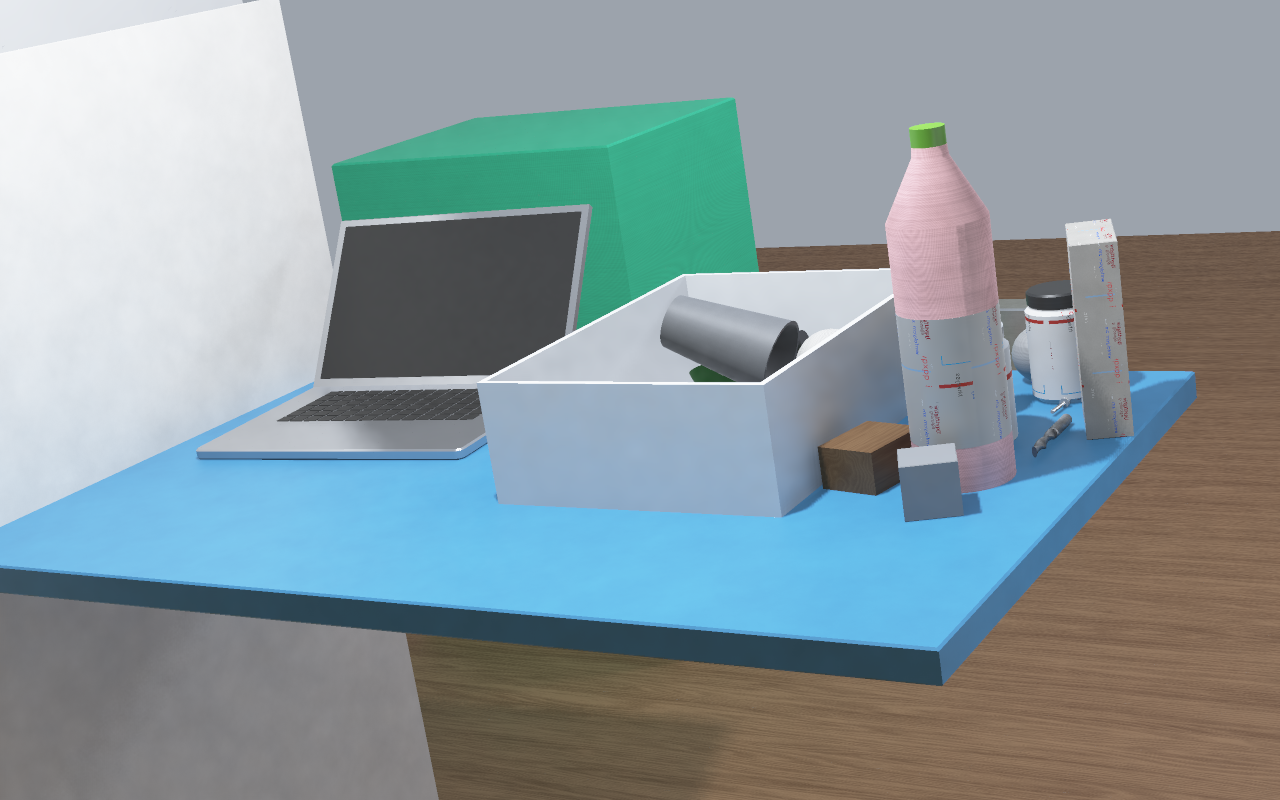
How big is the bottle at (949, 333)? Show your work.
Actual size ≈ 31.6 cm
Edges: (927, 123), (966, 492)
Size in the image = sqrt((966 - 927)^2 + (492 - 123)^2) = 371 px
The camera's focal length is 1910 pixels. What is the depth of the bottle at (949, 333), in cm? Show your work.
Distance from the camera = focal length * actual size / size in the image = 1910 * 31.6 / 371 = 162.7 cm
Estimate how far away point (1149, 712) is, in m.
3.060
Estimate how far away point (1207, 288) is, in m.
5.536
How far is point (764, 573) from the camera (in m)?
1.526
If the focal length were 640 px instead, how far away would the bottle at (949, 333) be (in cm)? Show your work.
Distance from the camera = focal length * actual size / size in the image = 640 * 31.6 / 371 = 54.5 cm
